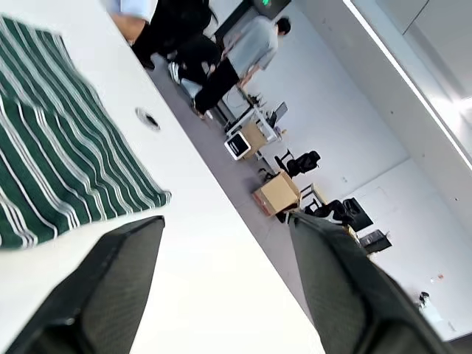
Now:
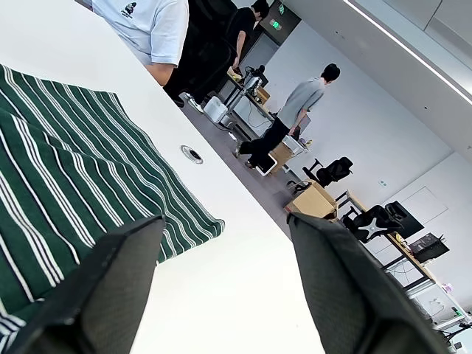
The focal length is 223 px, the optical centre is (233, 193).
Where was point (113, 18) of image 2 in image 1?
out of view
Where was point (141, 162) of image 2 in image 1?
[79, 116]
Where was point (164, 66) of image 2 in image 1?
[134, 18]
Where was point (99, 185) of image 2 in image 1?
[19, 132]
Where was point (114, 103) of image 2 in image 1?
[58, 47]
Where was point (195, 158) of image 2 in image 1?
[150, 123]
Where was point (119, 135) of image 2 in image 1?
[56, 82]
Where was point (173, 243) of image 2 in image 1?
[104, 207]
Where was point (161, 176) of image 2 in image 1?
[102, 135]
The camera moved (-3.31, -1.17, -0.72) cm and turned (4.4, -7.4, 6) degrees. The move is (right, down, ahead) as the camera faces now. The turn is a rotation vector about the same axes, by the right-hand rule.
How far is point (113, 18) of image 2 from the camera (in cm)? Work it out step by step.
Match in image 1: out of view, so can't triangulate
Estimated depth ≈ 94.2 cm
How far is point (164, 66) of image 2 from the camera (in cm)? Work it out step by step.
Match in image 1: (134, 18)
Lens distortion: small
Without the rotation = (134, 18) rotated by (-4.4, 7.4, -6) degrees = (156, 60)
Shift in x = 156 − 164 = -8 px, too small to triangulate
Estimated depth ≈ 103.6 cm
